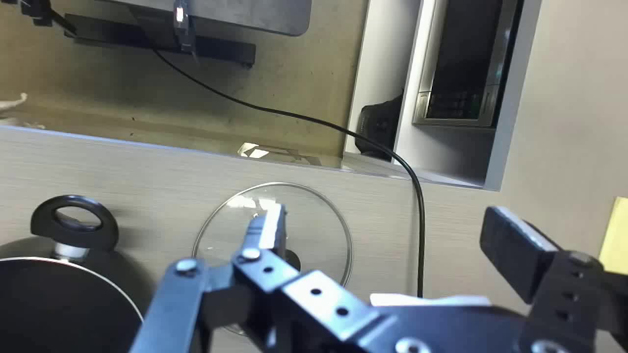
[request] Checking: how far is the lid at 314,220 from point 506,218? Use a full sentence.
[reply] As the crow flies, the lid at 314,220 to point 506,218 is 42.4 centimetres.
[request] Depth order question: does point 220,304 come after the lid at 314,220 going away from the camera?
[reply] no
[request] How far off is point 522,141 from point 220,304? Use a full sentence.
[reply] The real-world distance between point 220,304 and point 522,141 is approximately 66.4 centimetres.
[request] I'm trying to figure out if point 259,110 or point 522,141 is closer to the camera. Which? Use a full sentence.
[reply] Of point 259,110 and point 522,141, the one in front from the camera's view is point 522,141.
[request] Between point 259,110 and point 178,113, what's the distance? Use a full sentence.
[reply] The estimated distance from point 178,113 to point 259,110 is 28.2 centimetres.
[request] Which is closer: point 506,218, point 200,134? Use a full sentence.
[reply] Comparing point 506,218 and point 200,134, the smaller distance from the camera belongs to point 506,218.
